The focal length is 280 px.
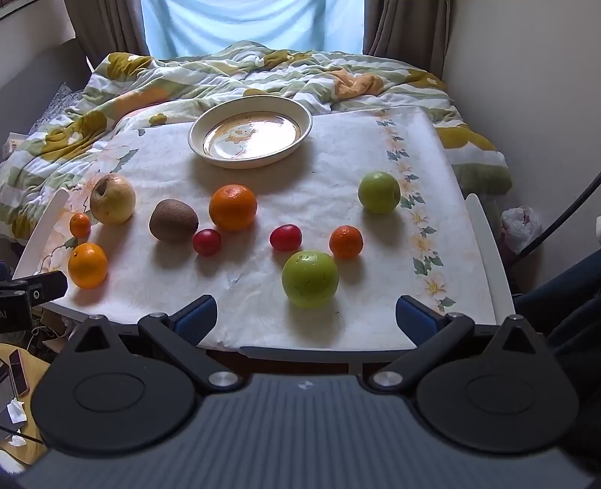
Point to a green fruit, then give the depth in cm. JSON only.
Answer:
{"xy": [311, 278], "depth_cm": 23.9}

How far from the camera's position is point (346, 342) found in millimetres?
241

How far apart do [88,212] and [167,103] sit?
614 millimetres

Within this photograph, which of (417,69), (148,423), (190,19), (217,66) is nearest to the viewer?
(148,423)

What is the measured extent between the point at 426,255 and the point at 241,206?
0.21 meters

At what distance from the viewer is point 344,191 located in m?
0.36

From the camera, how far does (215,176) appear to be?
0.38 meters

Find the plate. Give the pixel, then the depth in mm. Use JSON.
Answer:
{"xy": [251, 130], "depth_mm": 436}

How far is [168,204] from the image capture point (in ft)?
0.97

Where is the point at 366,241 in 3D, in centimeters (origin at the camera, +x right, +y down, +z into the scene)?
(7.0, 1.2, 31.2)

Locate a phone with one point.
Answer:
[18,372]

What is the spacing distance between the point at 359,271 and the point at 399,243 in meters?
0.06

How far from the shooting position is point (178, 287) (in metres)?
0.28

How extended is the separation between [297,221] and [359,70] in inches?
39.15

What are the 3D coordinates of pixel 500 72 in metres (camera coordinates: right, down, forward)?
(0.702, -0.568, 0.696)

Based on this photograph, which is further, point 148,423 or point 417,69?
point 417,69

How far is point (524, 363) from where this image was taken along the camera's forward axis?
4.8 cm

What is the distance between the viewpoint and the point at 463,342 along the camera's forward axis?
0.228ft

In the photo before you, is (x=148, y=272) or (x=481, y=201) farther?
(x=481, y=201)

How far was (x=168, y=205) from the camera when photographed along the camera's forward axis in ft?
0.97
